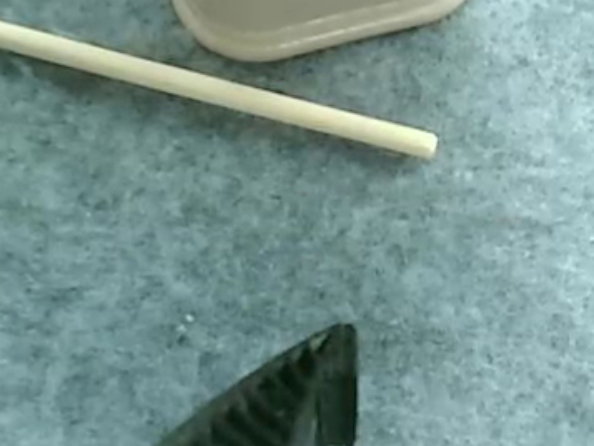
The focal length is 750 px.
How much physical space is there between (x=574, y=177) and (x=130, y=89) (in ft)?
0.334

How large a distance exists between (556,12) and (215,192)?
0.308 ft

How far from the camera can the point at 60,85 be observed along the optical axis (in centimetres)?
17.1

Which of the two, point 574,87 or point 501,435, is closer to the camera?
point 501,435

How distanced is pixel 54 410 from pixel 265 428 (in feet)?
0.213

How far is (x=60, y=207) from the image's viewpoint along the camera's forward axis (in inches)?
6.46

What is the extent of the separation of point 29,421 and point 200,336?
3.4cm

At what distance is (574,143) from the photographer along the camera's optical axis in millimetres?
170

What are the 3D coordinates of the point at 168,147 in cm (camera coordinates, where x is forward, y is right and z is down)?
(16.8, -2.7, -1.6)

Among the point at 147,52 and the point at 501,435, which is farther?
the point at 147,52

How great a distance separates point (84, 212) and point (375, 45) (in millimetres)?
74

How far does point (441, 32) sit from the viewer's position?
0.177 m

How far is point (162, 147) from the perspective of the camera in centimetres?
16.8

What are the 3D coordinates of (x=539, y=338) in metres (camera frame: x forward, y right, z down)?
(0.158, 0.052, 0.025)

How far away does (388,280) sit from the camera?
161mm

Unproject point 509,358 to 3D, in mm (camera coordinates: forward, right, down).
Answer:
(157, 45, 29)

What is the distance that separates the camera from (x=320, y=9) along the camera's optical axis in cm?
16.3

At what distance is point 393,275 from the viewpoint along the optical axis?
0.528 feet

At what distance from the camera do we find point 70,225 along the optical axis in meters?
0.163

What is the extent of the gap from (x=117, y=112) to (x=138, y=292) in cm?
4.0
